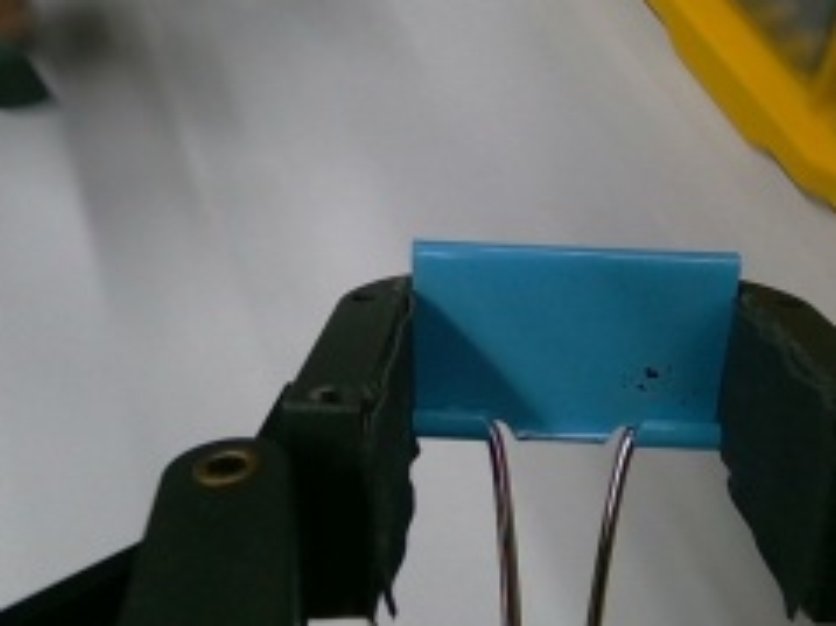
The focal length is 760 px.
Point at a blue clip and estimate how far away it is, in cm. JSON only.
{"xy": [571, 337], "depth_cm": 9.0}
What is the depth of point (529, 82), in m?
0.278
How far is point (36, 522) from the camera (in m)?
0.232
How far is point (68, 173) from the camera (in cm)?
29.2
